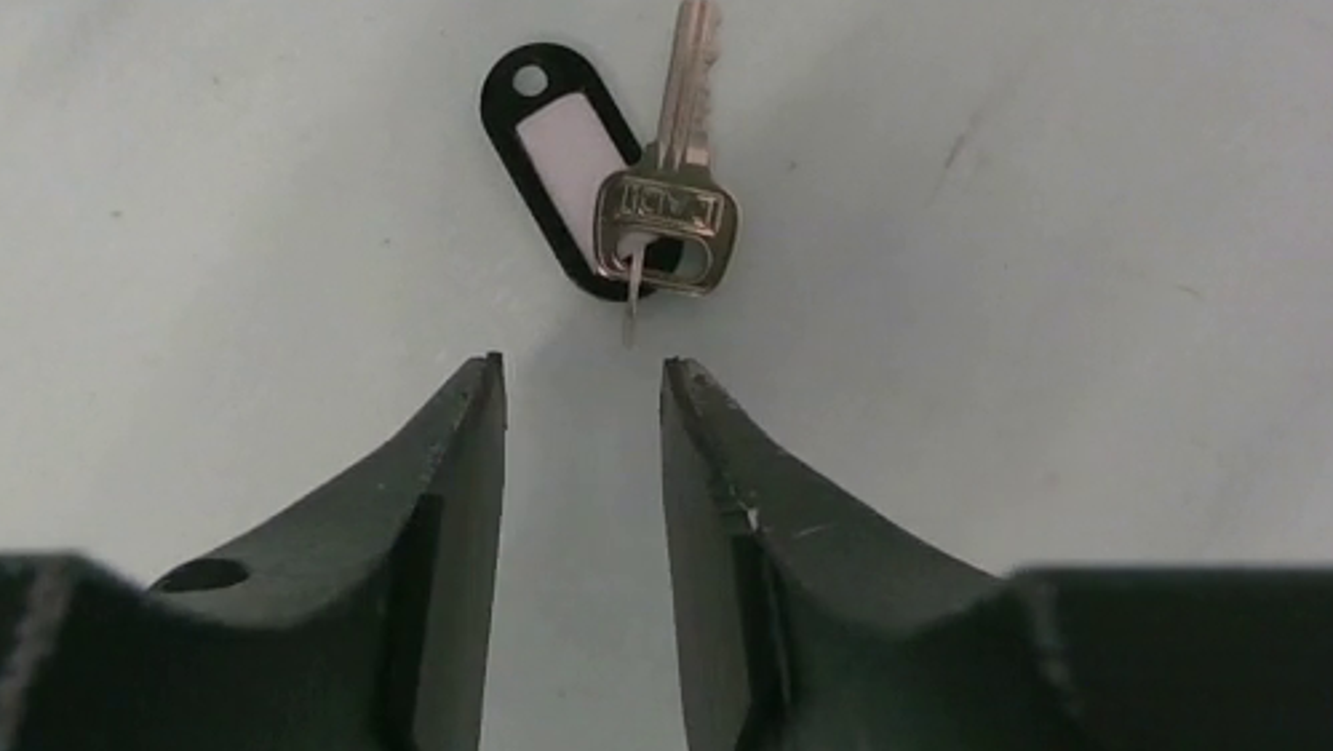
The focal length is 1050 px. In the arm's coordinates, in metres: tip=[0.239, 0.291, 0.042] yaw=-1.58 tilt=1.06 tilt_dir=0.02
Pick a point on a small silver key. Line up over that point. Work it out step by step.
Small silver key: at (669, 193)
Where the gripper would land: (593, 394)
Error right in the image: about 0.014 m
Error up in the image: about 0.033 m
Image right, in the arm's axes = (cos(yaw), sin(yaw)) = (cos(-1.58), sin(-1.58)) = (-0.009, -1.000)
Image up, in the arm's axes = (-sin(yaw), cos(yaw)) = (1.000, -0.009)
Move = error right * image right + error up * image up = 0.014 * (-0.009, -1.000) + 0.033 * (1.000, -0.009) = (0.033, -0.014) m
Goal = tip + move = (0.239, 0.291) + (0.033, -0.014) = (0.272, 0.277) m
Distance to move = sqrt(0.033^2 + (-0.014)^2) = 0.036 m
Lined up already (within 0.02 m)? 0.036 >= 0.02, so no
